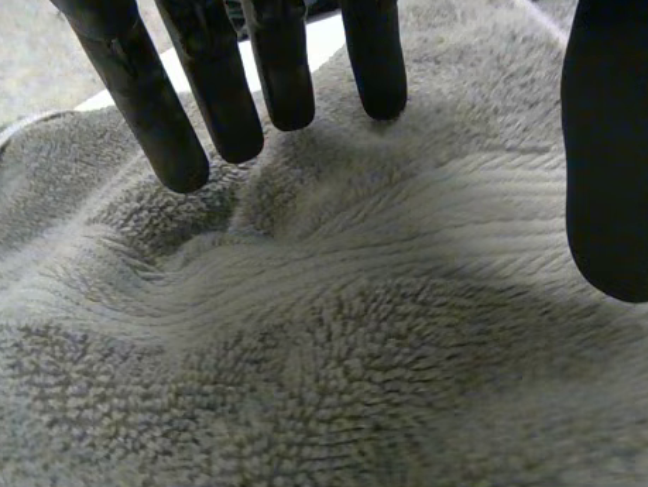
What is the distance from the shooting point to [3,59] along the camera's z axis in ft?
2.325

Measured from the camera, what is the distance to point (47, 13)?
0.745 m

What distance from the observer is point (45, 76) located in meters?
0.747

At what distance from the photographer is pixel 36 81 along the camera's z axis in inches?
29.07
